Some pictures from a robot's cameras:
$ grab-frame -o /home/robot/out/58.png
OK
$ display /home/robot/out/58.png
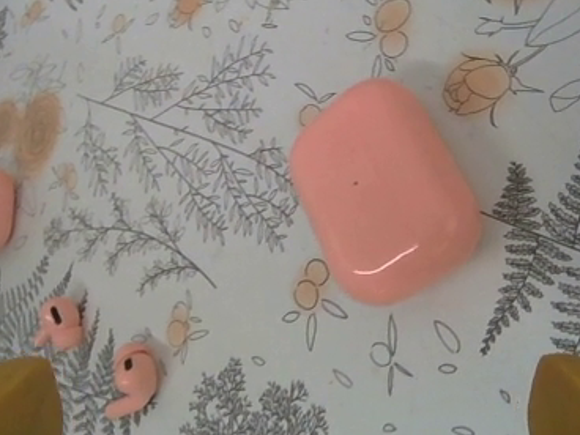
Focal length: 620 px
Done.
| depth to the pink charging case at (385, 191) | 159mm. |
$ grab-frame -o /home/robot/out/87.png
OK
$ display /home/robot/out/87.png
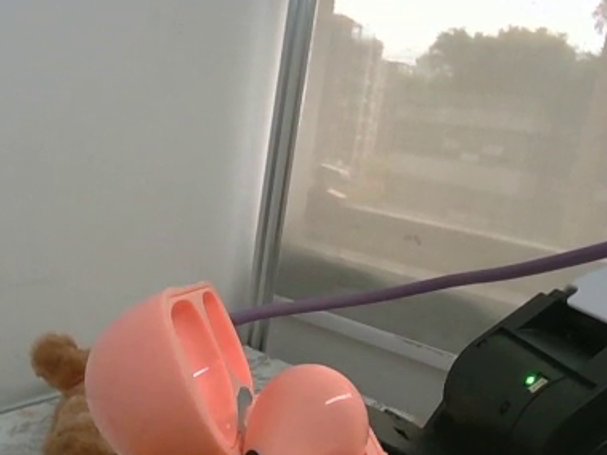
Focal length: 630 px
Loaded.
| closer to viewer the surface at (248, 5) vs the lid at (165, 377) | The lid at (165, 377). |
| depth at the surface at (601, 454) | 201mm. |
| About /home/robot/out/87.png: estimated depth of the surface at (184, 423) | 64mm. |
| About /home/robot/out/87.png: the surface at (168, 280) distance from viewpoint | 920mm. |
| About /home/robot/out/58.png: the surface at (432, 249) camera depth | 153mm. |
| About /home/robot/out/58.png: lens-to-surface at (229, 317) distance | 218mm. |
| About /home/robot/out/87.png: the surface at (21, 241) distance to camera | 722mm. |
